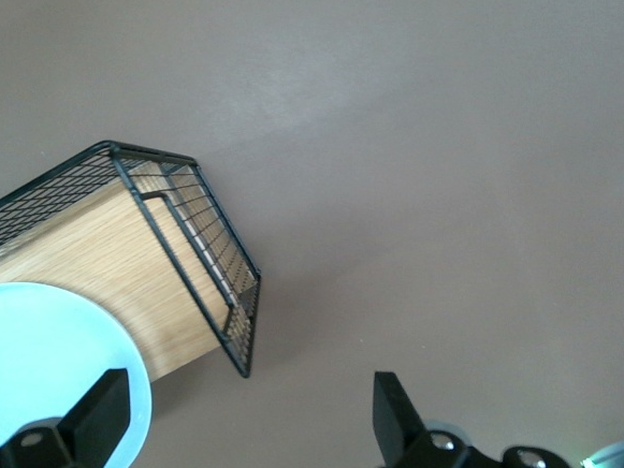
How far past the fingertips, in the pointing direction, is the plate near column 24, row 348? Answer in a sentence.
Depth-wise, along the approach, the plate near column 24, row 348 lies in front of the fingers by 0.159 m.
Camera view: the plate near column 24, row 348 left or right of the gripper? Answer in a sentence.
In this image, the plate near column 24, row 348 sits on the gripper's left.
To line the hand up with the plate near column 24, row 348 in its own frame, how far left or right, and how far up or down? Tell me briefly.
Move 0.193 m left and 0.052 m down.
